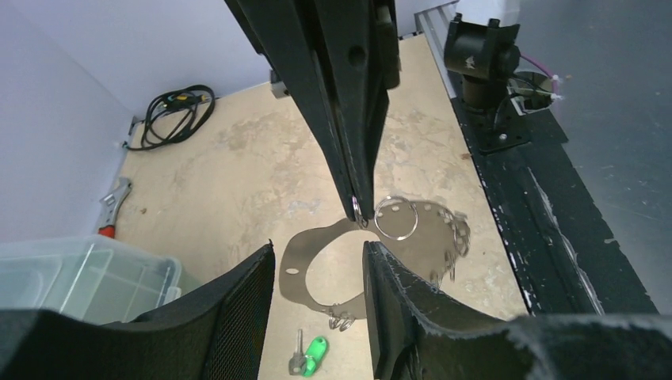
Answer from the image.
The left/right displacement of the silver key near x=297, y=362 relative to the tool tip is 4.5 centimeters to the left.
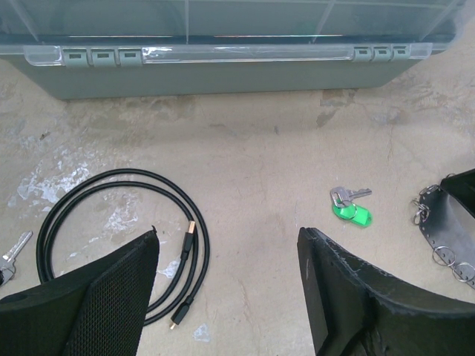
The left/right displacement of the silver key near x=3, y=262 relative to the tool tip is 22.3 centimeters to the left.
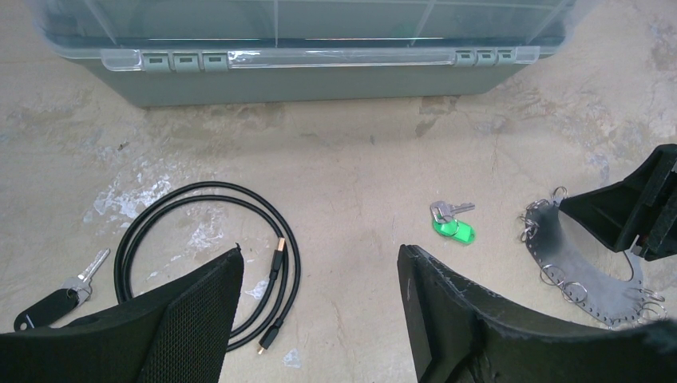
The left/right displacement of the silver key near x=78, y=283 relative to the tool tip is 22.3 centimeters to the left.
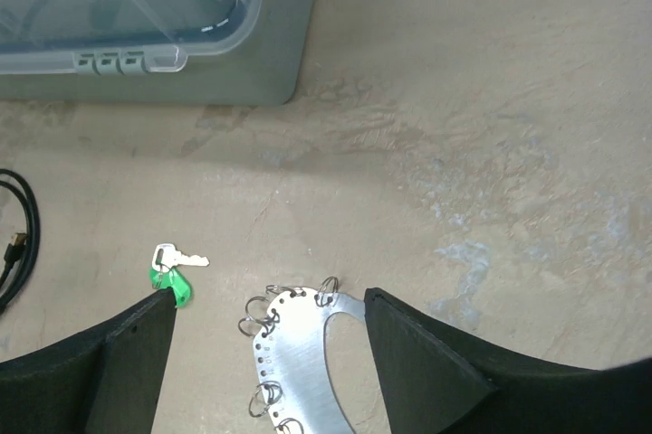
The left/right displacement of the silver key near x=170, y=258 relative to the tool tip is 8.6 centimeters to the left.
